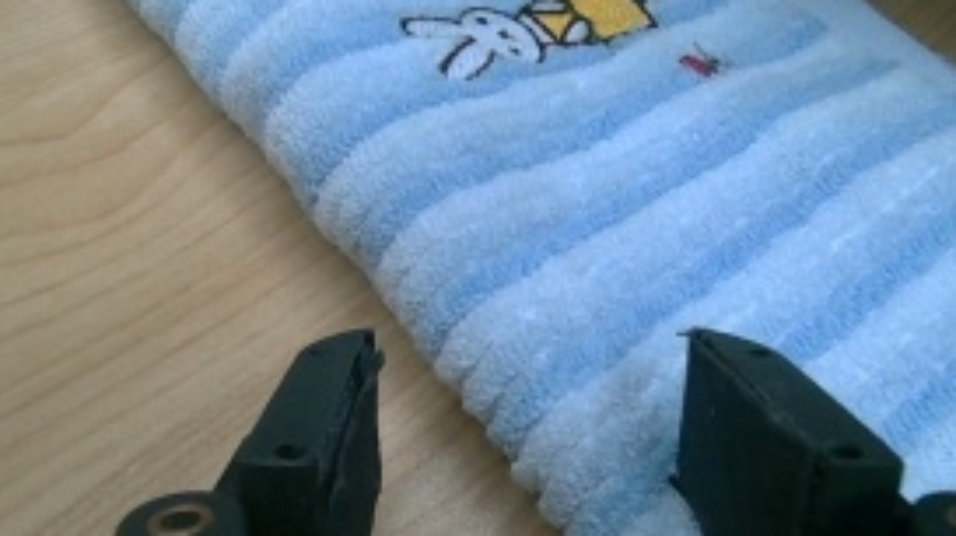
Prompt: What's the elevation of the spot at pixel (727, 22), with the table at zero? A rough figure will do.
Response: 15 mm

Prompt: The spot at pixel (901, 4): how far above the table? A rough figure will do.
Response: 0 mm

